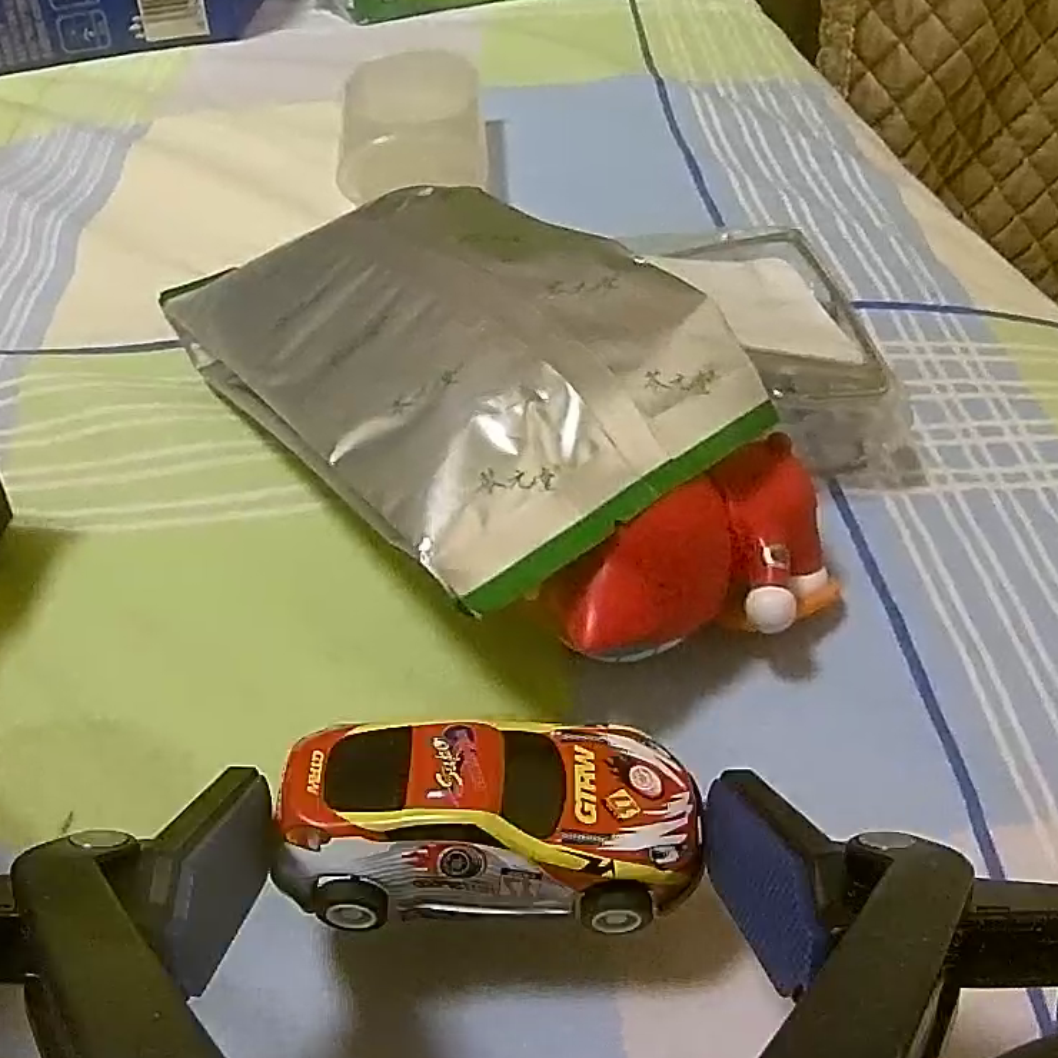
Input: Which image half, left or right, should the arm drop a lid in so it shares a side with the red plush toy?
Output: right
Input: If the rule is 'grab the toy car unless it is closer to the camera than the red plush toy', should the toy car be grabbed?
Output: no
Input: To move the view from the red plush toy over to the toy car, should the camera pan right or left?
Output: left
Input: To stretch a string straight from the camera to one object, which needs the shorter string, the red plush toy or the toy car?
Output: the toy car
